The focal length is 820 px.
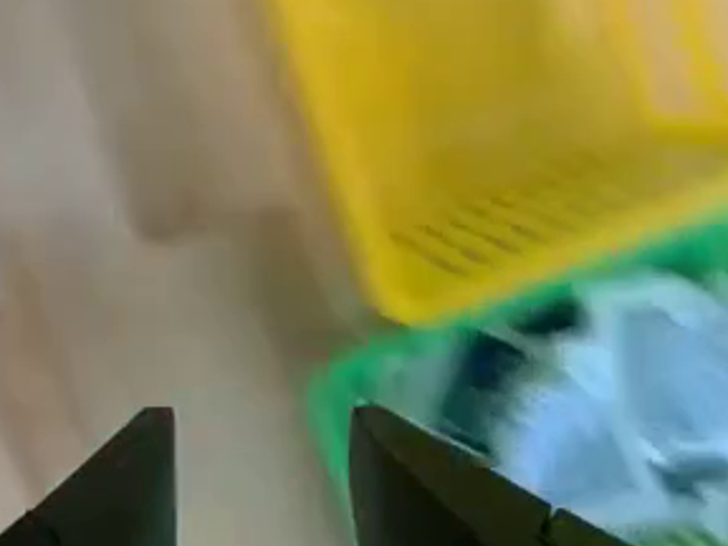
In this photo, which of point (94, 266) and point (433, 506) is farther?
point (94, 266)

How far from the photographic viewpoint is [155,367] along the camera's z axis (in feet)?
0.736

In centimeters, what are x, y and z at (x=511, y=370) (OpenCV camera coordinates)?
(3.8, 2.6, 23.2)

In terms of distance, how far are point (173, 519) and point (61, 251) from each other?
5.66 inches

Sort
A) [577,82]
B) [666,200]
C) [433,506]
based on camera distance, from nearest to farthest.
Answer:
[433,506], [666,200], [577,82]

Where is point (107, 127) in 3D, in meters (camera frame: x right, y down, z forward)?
(-0.069, -0.039, 0.215)

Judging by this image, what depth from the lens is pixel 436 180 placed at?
0.239m

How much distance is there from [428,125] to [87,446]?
5.14 inches

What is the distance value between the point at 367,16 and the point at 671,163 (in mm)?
85

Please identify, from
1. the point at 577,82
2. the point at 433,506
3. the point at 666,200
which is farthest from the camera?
the point at 577,82

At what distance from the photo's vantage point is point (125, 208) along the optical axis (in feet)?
0.715

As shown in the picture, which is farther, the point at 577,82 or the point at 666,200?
the point at 577,82

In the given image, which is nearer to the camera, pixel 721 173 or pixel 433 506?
pixel 433 506

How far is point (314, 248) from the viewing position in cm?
23.3

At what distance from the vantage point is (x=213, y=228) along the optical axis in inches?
8.86

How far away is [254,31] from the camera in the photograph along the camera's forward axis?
0.732 ft

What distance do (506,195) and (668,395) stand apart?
68 mm

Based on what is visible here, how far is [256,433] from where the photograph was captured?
0.765ft

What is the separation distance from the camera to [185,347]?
0.226 meters

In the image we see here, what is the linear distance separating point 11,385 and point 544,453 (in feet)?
0.474

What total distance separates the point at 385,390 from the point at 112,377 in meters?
0.077

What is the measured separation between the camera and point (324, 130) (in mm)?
177

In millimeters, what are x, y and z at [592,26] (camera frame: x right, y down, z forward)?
(61, -67, 245)
